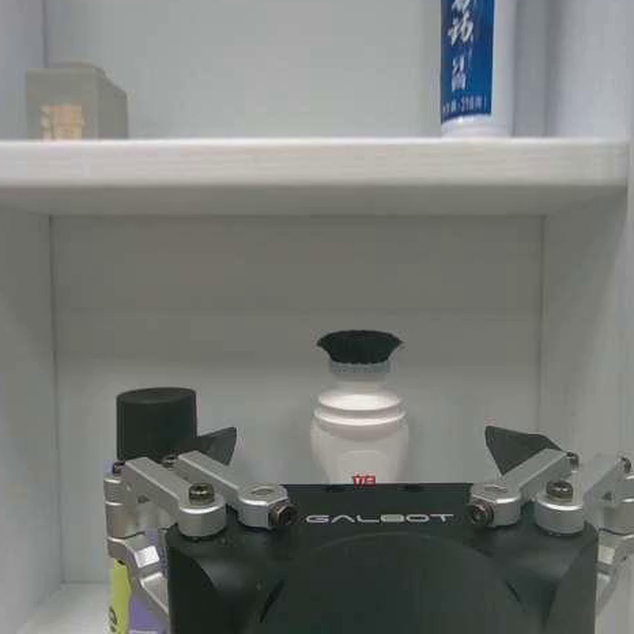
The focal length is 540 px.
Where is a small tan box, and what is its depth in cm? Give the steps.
Location: (75, 105)
Endpoints: (26, 101), (125, 101)
Size in pixels = 125 - 26 = 99 px
Real size ≈ 4.1 cm
Depth = focal length * real size / size in pixels = 540 * 4.1 / 99 = 22.4 cm
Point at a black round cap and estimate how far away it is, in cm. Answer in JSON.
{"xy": [153, 436], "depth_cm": 22.6}
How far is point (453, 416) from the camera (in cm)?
29.3
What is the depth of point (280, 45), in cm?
27.5
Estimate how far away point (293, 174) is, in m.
0.197
